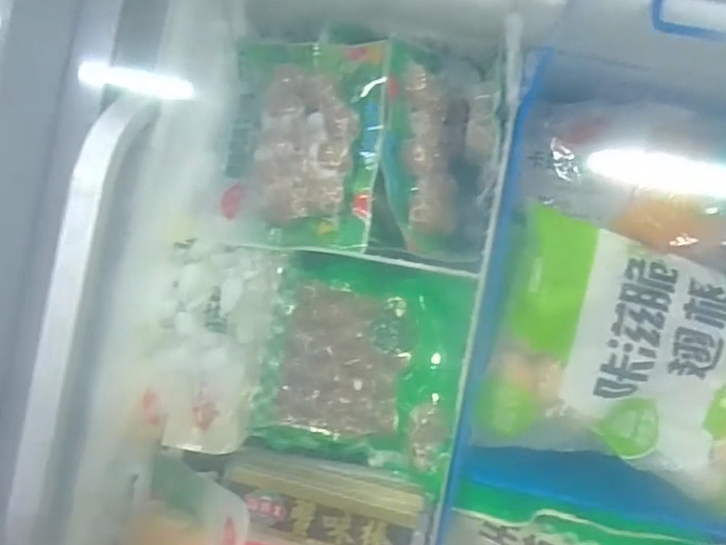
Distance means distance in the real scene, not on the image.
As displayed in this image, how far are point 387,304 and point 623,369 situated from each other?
209 mm

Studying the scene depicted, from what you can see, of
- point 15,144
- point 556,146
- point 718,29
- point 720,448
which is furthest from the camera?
point 556,146

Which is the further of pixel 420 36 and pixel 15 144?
pixel 420 36

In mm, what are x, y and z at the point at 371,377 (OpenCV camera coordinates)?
(8, 95, 570)

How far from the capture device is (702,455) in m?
0.54

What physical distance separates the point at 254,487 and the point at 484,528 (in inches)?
9.87

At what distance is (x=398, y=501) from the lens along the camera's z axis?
0.52m

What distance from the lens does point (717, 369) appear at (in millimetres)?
531

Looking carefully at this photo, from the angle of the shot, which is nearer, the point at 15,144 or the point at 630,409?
the point at 15,144

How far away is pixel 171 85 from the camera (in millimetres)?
504

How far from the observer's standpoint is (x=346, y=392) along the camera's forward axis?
0.56 m

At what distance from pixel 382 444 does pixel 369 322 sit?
115 millimetres

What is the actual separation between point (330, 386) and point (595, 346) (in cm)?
23.1

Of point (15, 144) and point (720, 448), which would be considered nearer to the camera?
point (15, 144)

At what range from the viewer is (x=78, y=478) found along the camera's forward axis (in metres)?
0.48

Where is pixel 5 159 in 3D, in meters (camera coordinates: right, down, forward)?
(-0.219, -0.069, 0.383)

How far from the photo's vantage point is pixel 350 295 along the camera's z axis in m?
0.58

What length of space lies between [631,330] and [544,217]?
4.69 inches

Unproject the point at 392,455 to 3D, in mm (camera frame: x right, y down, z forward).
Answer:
(28, 169, 576)

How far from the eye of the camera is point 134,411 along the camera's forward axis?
0.54 m

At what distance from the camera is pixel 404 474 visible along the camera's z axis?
0.56 meters

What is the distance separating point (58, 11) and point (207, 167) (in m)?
0.20

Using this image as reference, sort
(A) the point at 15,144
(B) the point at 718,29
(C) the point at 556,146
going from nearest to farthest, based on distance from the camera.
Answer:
(A) the point at 15,144 < (B) the point at 718,29 < (C) the point at 556,146
